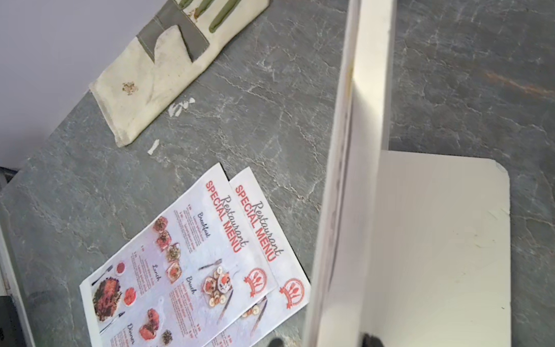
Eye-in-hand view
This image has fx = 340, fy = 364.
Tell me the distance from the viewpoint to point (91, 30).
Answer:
~50.9 centimetres
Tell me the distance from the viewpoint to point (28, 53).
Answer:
~48.9 centimetres
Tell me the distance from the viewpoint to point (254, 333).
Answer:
~30.6 centimetres
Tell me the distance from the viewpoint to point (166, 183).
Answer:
~40.1 centimetres
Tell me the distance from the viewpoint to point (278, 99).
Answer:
~36.4 centimetres
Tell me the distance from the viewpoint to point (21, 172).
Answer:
~52.6 centimetres
